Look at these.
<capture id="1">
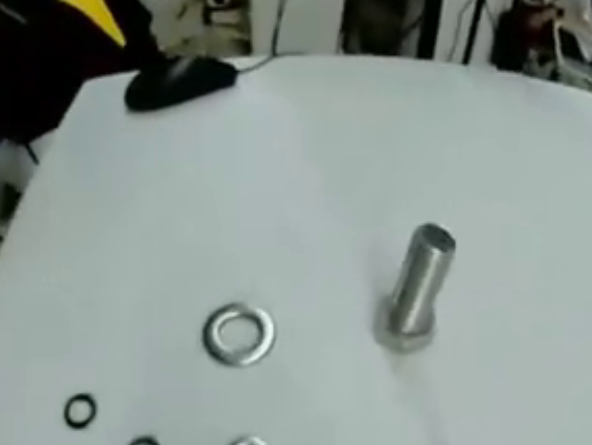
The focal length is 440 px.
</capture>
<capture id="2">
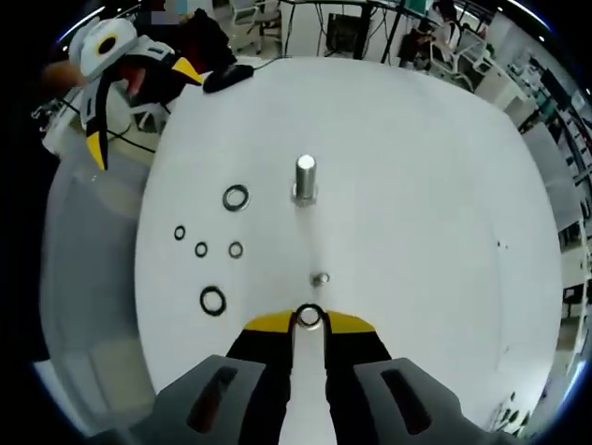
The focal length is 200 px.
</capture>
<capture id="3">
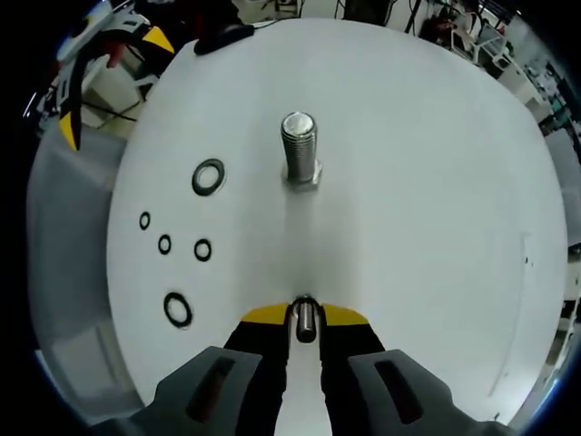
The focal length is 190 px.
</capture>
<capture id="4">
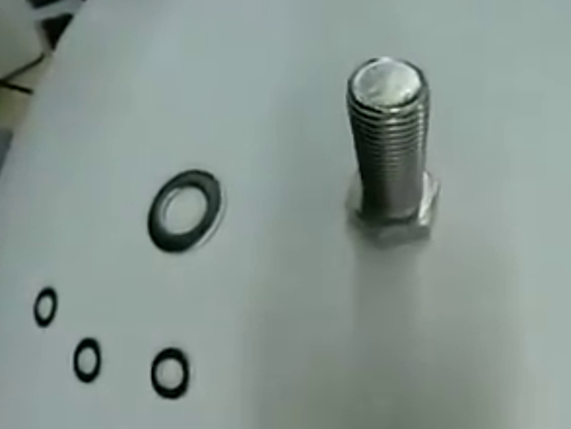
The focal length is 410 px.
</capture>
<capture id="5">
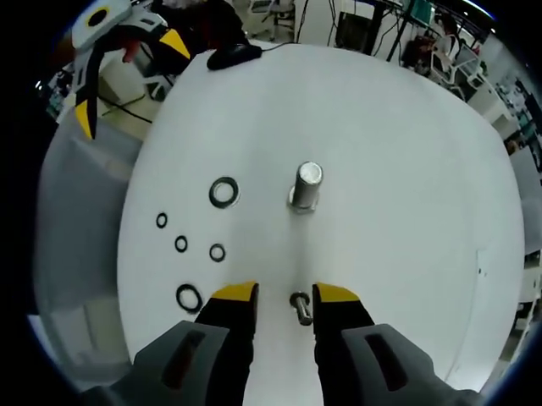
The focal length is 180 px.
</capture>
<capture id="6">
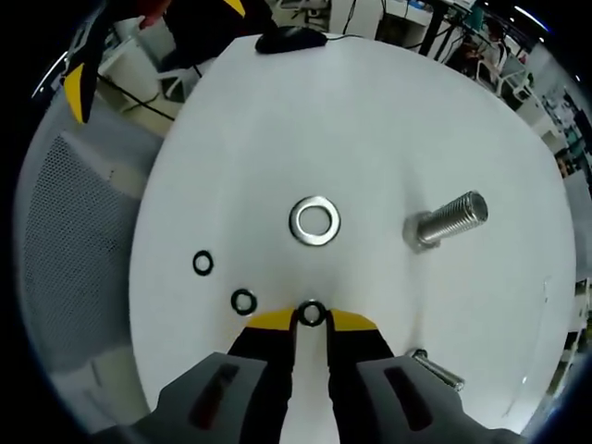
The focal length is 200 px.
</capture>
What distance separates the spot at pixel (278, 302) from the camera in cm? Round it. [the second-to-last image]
Roughly 16 cm
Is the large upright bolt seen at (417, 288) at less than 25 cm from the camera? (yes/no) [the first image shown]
Yes
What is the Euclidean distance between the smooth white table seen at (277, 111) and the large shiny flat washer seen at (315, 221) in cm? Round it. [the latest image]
Roughly 11 cm
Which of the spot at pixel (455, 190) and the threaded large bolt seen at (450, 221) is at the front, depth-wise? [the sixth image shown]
The threaded large bolt seen at (450, 221)
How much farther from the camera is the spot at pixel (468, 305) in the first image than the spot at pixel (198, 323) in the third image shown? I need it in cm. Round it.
9 cm
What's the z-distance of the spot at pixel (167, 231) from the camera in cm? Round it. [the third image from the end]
Roughly 17 cm
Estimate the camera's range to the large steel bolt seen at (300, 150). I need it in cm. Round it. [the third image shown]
Roughly 10 cm
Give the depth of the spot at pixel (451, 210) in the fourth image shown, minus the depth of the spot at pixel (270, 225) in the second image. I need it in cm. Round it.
-8 cm
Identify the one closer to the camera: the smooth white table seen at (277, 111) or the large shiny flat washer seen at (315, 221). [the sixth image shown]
The large shiny flat washer
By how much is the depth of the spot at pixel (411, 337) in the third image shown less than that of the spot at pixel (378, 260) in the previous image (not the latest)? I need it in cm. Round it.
4 cm
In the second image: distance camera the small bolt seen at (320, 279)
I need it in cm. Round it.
Roughly 20 cm
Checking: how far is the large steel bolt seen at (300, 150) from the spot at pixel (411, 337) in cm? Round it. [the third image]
Roughly 17 cm
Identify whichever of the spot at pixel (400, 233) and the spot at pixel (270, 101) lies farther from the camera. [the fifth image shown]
The spot at pixel (270, 101)
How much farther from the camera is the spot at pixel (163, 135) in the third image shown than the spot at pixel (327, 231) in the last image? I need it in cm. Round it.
4 cm
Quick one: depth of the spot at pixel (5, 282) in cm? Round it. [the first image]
Roughly 23 cm
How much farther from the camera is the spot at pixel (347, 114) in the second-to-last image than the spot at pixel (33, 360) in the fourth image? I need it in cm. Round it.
5 cm
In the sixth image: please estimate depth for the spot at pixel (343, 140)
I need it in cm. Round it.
Roughly 15 cm
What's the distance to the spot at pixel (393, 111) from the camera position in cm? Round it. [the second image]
Roughly 28 cm
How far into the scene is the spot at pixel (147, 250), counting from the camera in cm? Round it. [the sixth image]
Roughly 13 cm
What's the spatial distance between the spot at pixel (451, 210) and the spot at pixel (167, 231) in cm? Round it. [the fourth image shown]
Roughly 11 cm
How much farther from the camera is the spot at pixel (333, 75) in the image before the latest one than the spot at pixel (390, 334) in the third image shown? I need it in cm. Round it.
11 cm
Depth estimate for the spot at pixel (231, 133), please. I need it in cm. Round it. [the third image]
Roughly 16 cm
